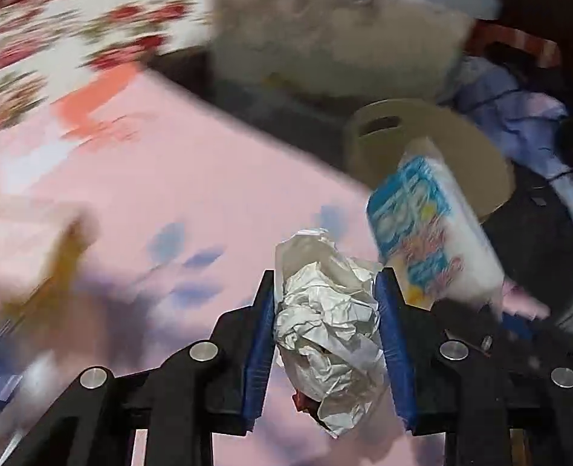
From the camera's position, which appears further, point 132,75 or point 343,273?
point 132,75

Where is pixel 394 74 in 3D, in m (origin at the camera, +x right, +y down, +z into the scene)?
(0.155, -0.232, 0.491)

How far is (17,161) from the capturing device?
13.25 inches

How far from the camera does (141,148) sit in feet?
1.182

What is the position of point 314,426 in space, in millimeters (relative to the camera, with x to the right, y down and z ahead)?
(14, 123, 212)

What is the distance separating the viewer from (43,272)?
16.1 centimetres

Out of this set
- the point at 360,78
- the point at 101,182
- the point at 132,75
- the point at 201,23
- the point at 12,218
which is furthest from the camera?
the point at 201,23

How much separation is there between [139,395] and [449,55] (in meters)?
0.538

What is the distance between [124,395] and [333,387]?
0.063 meters

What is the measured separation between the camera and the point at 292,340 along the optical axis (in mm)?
112

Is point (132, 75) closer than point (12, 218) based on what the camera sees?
No

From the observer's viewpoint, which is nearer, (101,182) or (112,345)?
(112,345)

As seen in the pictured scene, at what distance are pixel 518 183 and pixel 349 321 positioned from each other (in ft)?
2.457

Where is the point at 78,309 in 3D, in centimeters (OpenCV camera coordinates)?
(-15.5, 5.9, 24.1)

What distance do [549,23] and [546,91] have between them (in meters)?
0.449

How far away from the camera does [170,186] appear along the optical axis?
32.8 cm

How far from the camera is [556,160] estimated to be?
678 millimetres

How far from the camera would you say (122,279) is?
0.263 metres

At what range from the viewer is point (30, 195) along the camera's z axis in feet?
1.005

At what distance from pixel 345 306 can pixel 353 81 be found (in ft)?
1.604

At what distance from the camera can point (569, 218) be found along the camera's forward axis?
0.671 metres

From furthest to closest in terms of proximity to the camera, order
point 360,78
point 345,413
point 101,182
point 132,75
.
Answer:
point 360,78, point 132,75, point 101,182, point 345,413

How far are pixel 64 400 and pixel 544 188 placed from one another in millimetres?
883
